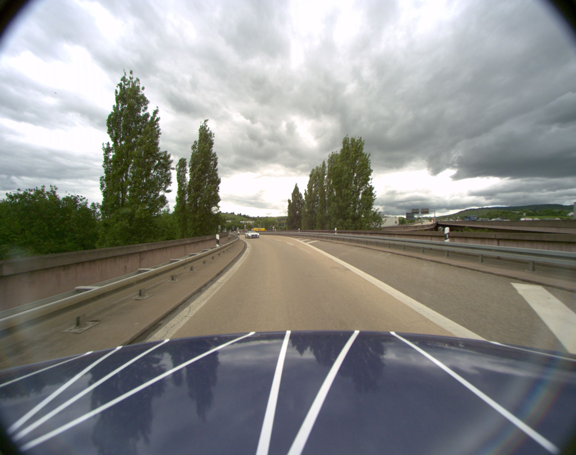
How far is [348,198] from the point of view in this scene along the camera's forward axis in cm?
3229

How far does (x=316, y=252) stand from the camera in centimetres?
1293

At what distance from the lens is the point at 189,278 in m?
6.70

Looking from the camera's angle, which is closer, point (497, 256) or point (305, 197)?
point (497, 256)

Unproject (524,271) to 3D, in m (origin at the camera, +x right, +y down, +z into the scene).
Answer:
(6.98, 1.23, 5.99)

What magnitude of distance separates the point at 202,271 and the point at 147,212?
36.5 feet

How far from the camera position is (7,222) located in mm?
18816

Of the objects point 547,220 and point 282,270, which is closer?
point 282,270

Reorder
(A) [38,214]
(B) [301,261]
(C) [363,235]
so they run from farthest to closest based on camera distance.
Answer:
(A) [38,214], (C) [363,235], (B) [301,261]

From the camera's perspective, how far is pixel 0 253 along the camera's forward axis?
58.8ft

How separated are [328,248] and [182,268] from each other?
10665mm

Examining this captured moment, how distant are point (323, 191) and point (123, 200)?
34726mm

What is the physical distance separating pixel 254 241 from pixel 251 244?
5.50m

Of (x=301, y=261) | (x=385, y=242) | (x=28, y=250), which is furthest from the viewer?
(x=28, y=250)

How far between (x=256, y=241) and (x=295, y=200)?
35.0m

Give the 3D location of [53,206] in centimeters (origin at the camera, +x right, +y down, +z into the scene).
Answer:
(-2594, -250, 2222)

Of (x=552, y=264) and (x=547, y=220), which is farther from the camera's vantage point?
(x=547, y=220)

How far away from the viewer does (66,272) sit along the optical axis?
368 centimetres

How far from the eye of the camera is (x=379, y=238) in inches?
574

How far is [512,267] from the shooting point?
21.9ft

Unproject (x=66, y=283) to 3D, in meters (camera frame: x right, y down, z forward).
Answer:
(-4.19, 1.01, 3.82)

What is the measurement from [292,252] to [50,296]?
10648mm

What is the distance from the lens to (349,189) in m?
32.6
